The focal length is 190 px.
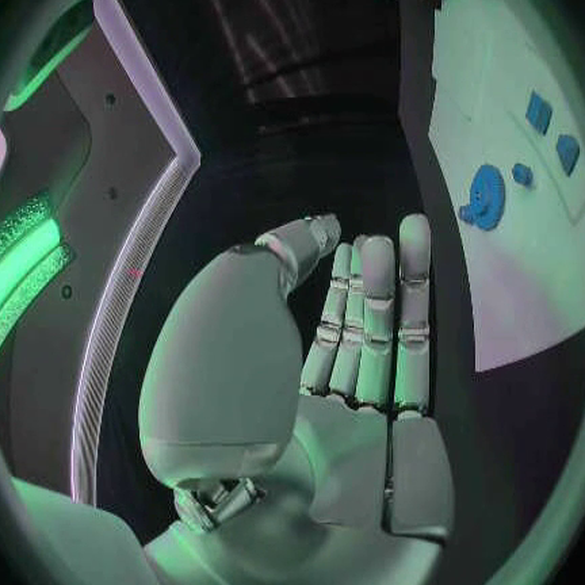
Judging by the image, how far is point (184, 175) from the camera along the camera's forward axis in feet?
3.78

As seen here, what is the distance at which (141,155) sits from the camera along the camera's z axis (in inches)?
33.62

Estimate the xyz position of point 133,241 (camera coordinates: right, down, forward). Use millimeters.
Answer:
(-1078, -271, 959)

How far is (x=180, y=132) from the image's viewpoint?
3.272ft

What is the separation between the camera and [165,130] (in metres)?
0.93

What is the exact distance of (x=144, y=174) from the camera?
919 mm

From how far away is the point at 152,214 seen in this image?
1029 millimetres

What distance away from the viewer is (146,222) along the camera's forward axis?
1.01 metres

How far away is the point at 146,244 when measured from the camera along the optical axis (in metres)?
1.04

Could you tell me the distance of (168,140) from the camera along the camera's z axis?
0.98 meters
